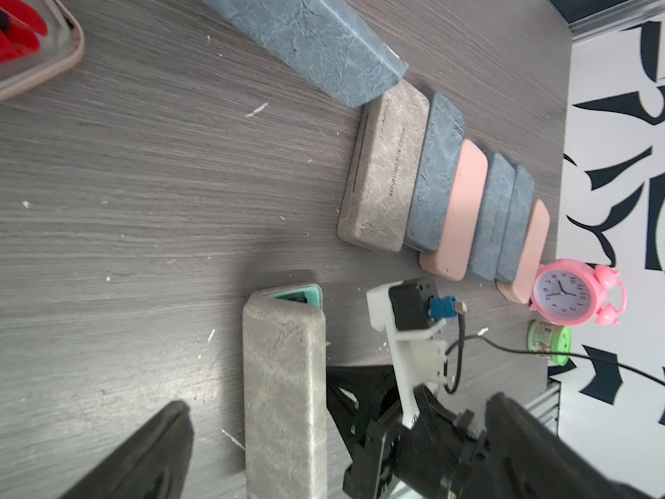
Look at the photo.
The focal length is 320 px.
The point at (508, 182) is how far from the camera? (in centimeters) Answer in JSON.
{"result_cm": 45.5}
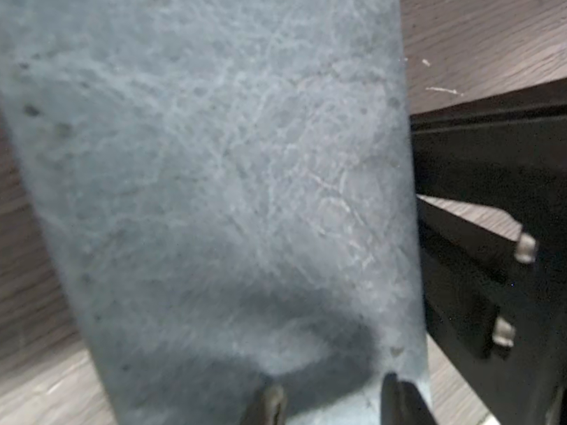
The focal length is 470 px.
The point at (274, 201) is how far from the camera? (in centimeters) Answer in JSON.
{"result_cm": 8.2}
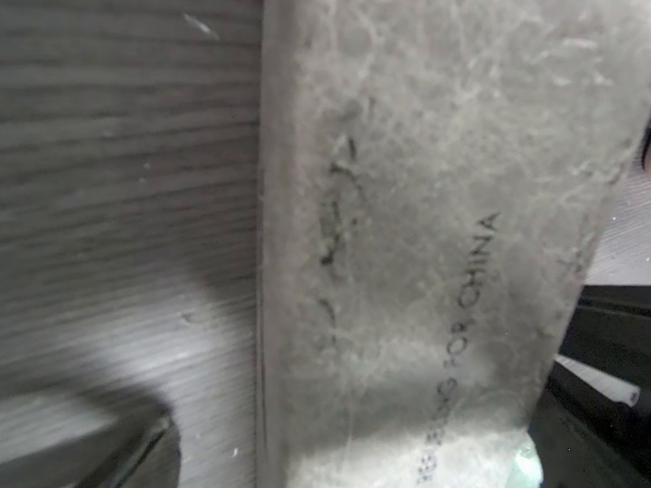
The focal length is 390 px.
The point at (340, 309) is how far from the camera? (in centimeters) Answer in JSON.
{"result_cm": 6.4}
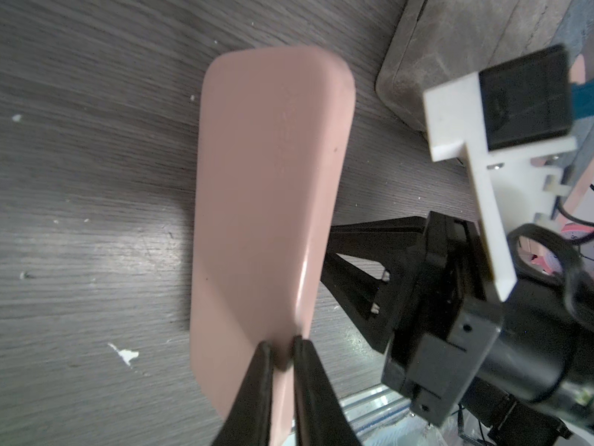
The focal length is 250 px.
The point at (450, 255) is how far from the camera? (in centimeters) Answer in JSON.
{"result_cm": 13.0}
